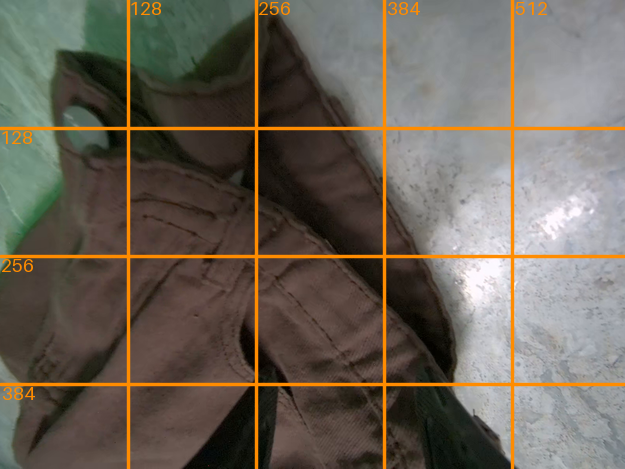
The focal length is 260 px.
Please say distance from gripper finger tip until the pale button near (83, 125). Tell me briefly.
5.0 inches from the fingertips.
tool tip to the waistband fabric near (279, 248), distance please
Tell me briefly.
Estimated at 2.1 inches.
